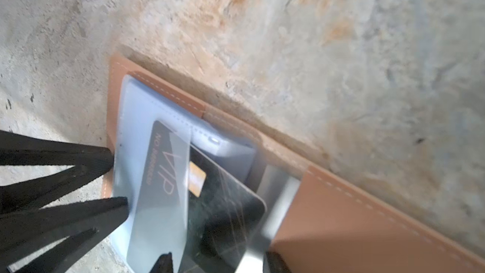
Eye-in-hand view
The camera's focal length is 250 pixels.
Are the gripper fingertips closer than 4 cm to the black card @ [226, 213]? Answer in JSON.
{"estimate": true}
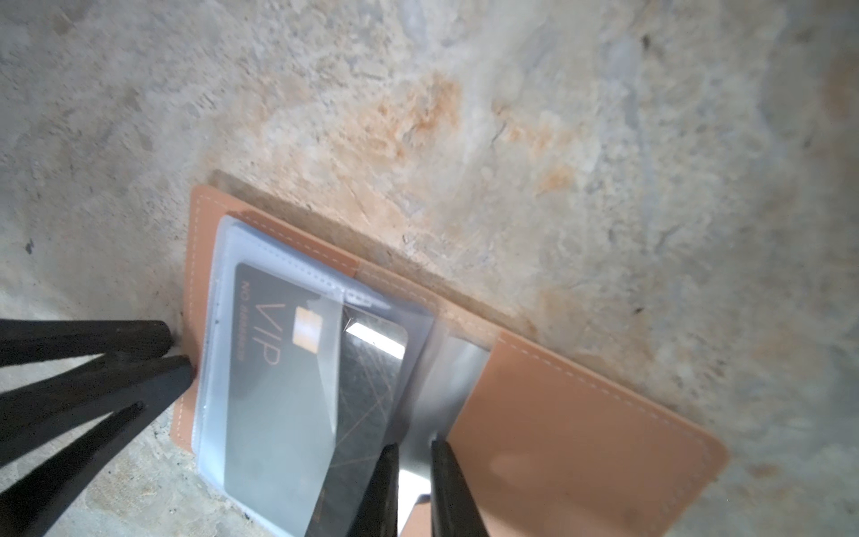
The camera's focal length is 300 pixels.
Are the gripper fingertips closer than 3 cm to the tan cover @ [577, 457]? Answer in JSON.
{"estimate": false}
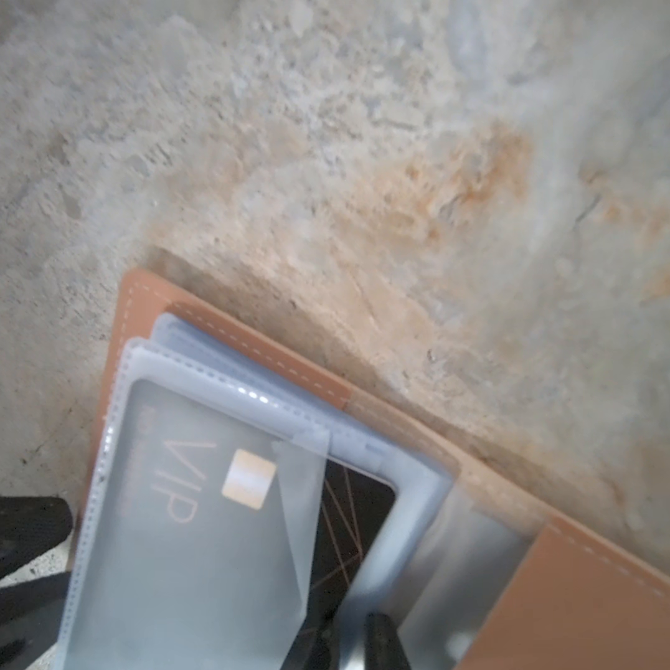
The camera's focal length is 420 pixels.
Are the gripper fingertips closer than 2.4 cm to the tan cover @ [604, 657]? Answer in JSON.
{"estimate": false}
